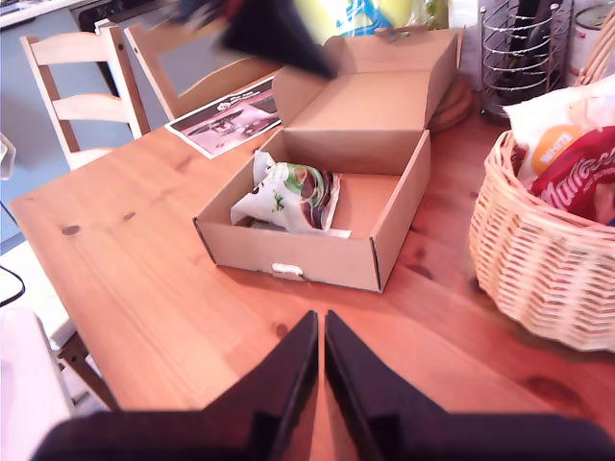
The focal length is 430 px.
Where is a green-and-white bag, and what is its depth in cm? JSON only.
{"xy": [293, 197], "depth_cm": 46.2}
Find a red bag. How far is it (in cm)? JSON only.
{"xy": [585, 174], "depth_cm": 29.5}
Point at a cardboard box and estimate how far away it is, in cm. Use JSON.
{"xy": [317, 254], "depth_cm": 38.8}
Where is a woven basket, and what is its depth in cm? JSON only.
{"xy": [538, 259], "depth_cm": 27.1}
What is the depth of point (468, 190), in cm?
49.8
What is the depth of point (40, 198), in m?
0.707
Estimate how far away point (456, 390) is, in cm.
32.0
